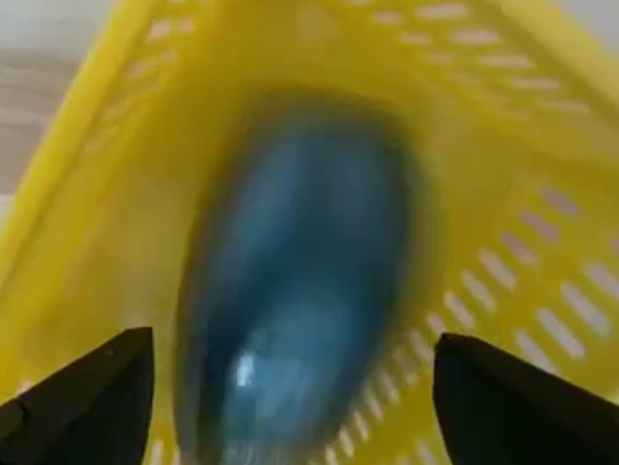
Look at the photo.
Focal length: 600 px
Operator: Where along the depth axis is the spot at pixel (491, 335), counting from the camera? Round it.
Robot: 15 centimetres
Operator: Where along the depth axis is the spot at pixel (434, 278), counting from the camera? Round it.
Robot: 16 centimetres
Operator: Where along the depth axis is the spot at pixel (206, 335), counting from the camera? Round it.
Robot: 13 centimetres
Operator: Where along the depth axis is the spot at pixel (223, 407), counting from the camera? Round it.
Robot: 13 centimetres
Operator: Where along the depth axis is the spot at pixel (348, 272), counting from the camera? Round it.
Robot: 12 centimetres
